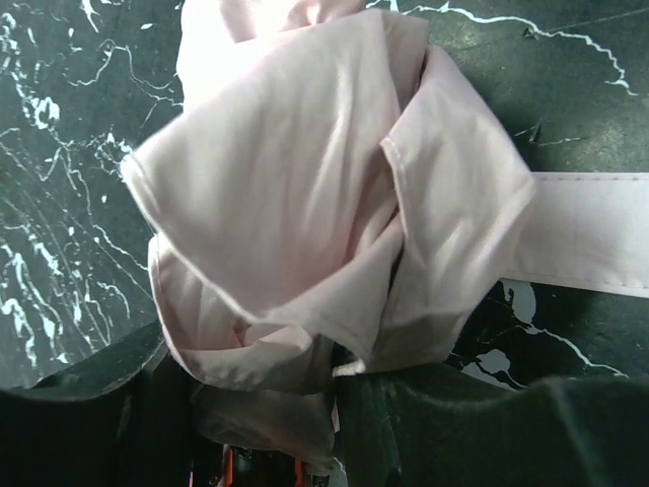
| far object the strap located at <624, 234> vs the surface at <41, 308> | The surface at <41, 308> |
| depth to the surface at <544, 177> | 0.125m |
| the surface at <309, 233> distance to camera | 0.080m |
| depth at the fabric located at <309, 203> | 0.080m |
